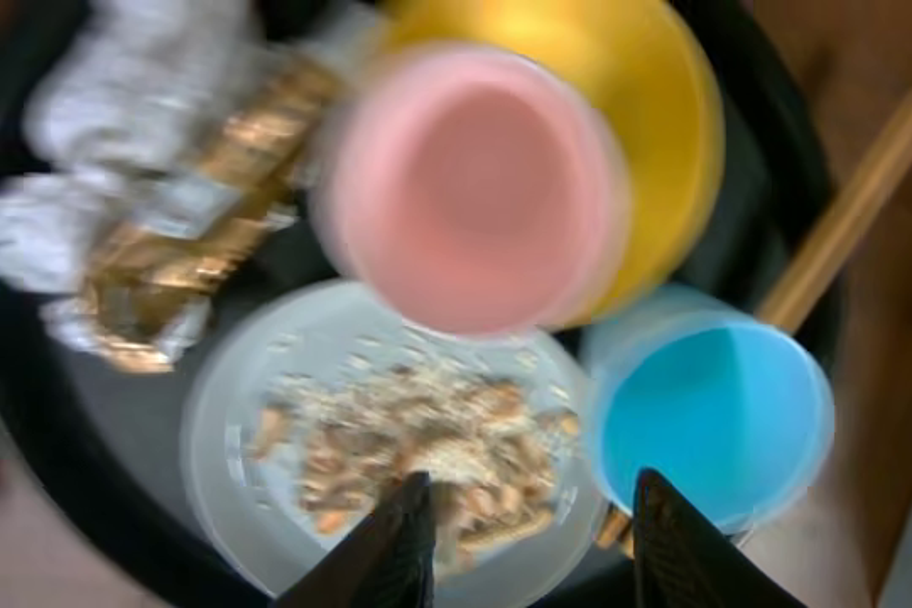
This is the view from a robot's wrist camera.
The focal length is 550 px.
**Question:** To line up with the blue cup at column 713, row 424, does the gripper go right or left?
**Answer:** right

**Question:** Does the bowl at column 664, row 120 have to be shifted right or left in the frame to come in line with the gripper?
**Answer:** left

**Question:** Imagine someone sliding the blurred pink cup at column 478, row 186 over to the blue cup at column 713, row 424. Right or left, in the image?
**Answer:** right

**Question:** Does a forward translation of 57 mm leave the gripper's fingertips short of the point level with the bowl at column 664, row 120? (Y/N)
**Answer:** Y

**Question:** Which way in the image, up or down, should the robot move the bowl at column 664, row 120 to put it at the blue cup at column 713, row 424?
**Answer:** down

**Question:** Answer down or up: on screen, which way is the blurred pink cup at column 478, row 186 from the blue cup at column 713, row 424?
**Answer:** up

